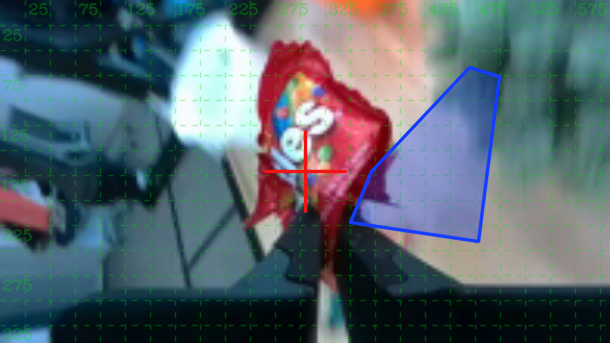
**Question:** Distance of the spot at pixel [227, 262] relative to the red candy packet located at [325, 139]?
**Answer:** The direct distance between the red candy packet located at [325, 139] and the spot at pixel [227, 262] works out to 1.947 m.

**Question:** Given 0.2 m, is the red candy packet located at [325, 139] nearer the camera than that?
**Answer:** yep

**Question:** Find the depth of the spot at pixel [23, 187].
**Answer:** The estimated depth of the spot at pixel [23, 187] from the camera is 2.819 m.

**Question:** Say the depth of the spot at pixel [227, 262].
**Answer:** Along the camera's viewing axis, the spot at pixel [227, 262] is 1.908 m out.

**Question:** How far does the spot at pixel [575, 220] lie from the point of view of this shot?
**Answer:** The distance from the camera to the spot at pixel [575, 220] is 0.204 m.

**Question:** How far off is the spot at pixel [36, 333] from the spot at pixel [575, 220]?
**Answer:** The real-world distance between the spot at pixel [575, 220] and the spot at pixel [36, 333] is approximately 4.035 m.

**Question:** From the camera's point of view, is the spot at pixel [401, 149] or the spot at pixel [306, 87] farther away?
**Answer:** Between the spot at pixel [401, 149] and the spot at pixel [306, 87], the one that lies farther from the camera is the spot at pixel [401, 149].

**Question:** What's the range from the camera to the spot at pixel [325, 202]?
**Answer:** The spot at pixel [325, 202] sits 0.090 m from the camera.

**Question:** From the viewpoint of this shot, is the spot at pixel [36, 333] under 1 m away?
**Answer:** nope

